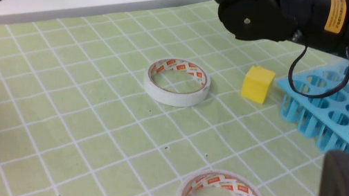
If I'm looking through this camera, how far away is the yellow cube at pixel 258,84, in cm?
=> 58.8 cm.
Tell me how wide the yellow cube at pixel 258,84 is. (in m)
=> 0.036 m.
